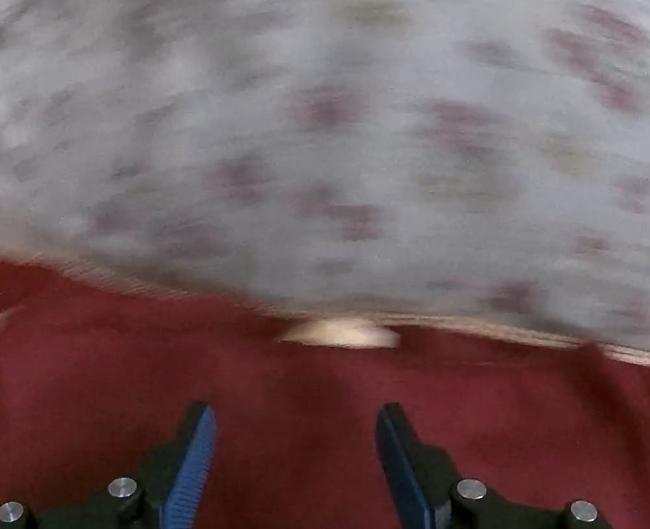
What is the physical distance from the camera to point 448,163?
0.176 metres

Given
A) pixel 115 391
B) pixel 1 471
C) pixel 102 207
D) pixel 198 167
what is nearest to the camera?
pixel 1 471

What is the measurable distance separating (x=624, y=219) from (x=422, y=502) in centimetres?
17.4

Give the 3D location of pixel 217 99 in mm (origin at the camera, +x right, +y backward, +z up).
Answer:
(-55, -193, 88)

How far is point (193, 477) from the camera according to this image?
8.5 cm

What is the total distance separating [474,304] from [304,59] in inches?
5.96

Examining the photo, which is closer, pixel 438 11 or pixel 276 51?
pixel 438 11

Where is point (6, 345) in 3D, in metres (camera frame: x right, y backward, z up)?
(-0.204, -0.190, -0.046)

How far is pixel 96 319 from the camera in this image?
220 mm

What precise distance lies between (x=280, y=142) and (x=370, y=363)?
11.7 cm

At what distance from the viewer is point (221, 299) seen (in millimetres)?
241

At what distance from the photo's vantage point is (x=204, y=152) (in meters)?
0.204

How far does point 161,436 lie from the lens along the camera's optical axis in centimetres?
15.0

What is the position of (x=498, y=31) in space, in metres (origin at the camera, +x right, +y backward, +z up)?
(0.084, -0.153, 0.113)

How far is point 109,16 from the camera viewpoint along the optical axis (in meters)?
0.199

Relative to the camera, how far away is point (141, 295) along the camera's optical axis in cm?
24.8

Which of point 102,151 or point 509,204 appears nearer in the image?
point 509,204

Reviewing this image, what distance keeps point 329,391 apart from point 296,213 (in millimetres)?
91

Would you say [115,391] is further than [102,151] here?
No

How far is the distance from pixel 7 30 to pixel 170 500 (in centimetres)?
40.9

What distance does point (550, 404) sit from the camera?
16.6 cm

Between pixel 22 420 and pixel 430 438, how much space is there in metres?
0.195

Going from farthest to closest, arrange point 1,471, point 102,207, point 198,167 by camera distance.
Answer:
1. point 102,207
2. point 198,167
3. point 1,471
